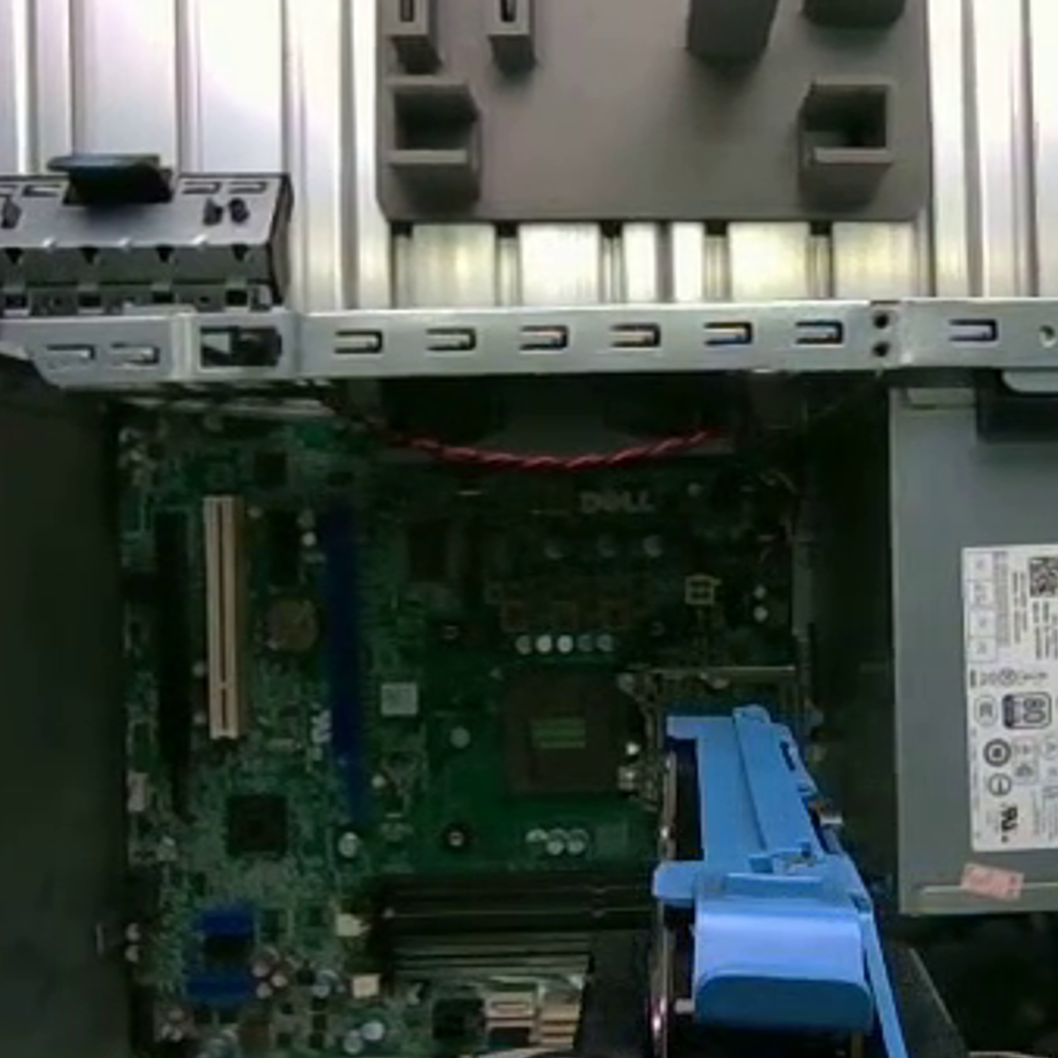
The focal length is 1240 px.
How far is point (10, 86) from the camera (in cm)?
46.4
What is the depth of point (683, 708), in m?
0.447
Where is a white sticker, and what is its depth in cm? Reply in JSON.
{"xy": [1040, 605], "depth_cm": 31.5}
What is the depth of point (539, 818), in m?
0.451
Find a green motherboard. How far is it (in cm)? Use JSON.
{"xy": [408, 662], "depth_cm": 44.9}
